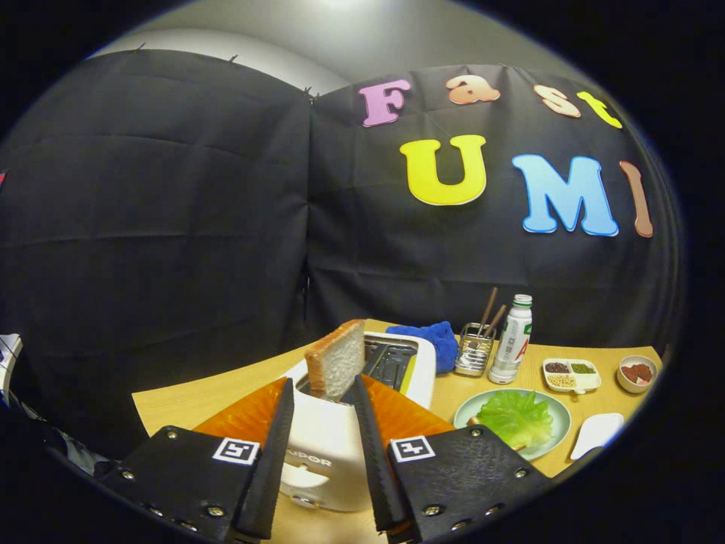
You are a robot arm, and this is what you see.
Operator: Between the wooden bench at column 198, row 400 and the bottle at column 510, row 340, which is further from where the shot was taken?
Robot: Of the bottle at column 510, row 340 and the wooden bench at column 198, row 400, the one farther from the camera is the bottle.
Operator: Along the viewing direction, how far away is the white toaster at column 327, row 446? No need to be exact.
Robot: Along the camera's viewing axis, the white toaster at column 327, row 446 is 10 centimetres out.
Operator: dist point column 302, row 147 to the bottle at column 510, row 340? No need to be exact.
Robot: As the crow flies, point column 302, row 147 to the bottle at column 510, row 340 is 118 centimetres.
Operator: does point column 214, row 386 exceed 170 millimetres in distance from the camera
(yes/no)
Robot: Yes
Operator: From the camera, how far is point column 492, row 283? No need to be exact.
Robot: Along the camera's viewing axis, point column 492, row 283 is 71 centimetres out.
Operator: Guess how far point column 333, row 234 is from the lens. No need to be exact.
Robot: Point column 333, row 234 is at a depth of 104 centimetres.
